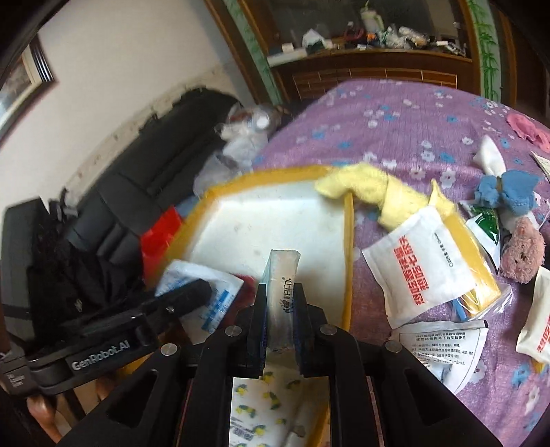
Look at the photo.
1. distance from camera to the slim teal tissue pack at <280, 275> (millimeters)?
108mm.
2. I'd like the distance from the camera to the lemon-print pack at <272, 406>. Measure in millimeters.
111mm.
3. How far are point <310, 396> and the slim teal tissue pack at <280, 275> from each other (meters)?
0.09m.
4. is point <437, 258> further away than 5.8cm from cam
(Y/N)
Y.
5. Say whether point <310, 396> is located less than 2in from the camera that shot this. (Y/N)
N.
